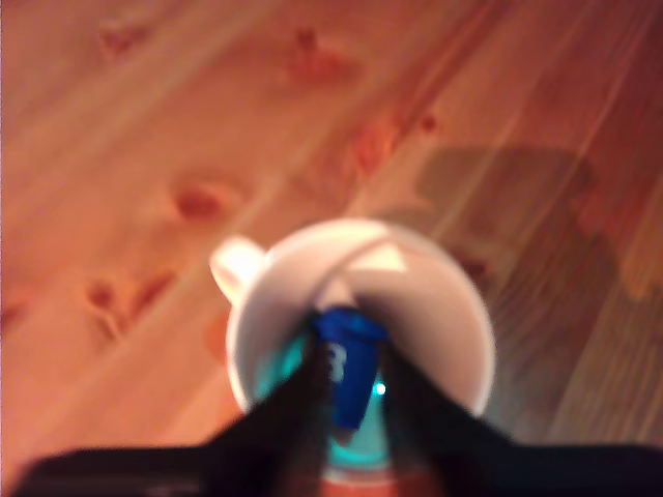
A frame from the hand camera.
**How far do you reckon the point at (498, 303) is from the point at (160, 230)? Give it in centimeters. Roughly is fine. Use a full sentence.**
From the point at (498, 303) to the point at (160, 230) it is 18 cm.

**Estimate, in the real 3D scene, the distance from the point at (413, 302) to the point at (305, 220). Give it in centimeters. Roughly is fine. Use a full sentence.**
In the real scene, the point at (413, 302) and the point at (305, 220) are separated by 10 cm, point to point.

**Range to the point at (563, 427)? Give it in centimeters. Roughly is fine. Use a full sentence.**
By my estimate, the point at (563, 427) is 21 cm from the camera.

